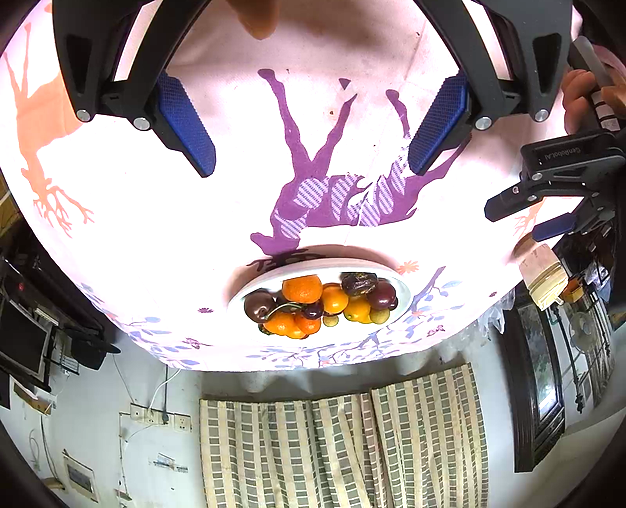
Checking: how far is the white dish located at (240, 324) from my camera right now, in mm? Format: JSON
{"result_mm": 326}
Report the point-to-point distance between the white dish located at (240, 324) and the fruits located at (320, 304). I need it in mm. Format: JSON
{"result_mm": 132}
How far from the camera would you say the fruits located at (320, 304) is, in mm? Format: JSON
{"result_mm": 279}
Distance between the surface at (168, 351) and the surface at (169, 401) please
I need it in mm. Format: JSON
{"result_mm": 669}
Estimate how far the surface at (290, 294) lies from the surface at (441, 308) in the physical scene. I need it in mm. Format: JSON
{"result_mm": 376}
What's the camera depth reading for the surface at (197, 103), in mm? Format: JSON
{"result_mm": 124}
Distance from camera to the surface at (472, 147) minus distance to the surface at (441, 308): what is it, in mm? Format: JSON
{"result_mm": -281}
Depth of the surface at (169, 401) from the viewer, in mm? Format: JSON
{"result_mm": 804}
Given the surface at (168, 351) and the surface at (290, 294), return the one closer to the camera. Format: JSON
{"result": "surface at (290, 294)"}
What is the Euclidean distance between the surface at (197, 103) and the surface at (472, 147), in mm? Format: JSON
{"result_mm": 222}
